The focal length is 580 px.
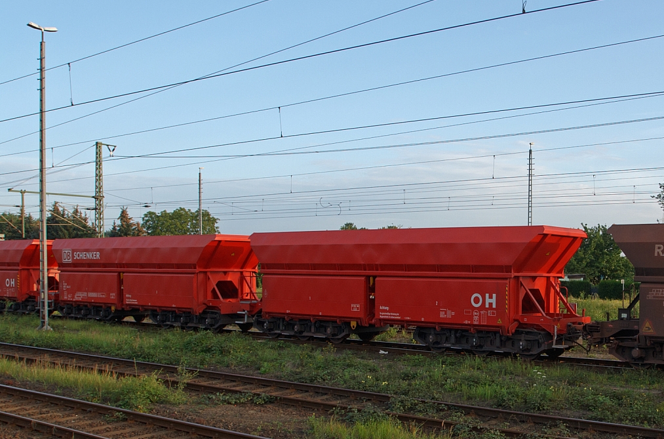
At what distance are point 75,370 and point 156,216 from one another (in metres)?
68.1

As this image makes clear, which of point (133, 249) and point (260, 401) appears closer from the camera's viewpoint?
point (260, 401)

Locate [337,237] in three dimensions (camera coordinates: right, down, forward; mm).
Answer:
(172, 535, 16780)

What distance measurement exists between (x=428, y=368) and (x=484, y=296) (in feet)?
8.11

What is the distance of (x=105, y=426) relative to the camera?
9307mm

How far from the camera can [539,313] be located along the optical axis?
49.6ft

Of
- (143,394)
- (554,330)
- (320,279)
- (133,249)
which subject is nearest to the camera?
(143,394)

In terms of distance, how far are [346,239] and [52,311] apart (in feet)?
54.7

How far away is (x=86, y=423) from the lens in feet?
31.3

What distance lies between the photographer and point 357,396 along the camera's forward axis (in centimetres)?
1096

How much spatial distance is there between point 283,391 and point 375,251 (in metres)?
5.45

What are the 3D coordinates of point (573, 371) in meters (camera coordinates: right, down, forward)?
(5.33, 3.35, 12.74)

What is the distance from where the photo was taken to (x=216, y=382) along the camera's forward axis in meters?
12.5

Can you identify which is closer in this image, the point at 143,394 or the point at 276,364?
the point at 143,394

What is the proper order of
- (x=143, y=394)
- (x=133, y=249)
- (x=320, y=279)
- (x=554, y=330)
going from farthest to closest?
(x=133, y=249), (x=320, y=279), (x=554, y=330), (x=143, y=394)

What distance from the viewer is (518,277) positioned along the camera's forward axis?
46.7 feet

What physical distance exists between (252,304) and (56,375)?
23.0ft

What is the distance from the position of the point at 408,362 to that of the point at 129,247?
12.7 metres

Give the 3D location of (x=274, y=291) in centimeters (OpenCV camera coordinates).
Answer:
(-180, 223, 1802)

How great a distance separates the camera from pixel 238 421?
9.55 m

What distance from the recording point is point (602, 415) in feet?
31.3

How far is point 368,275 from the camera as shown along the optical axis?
53.3 ft
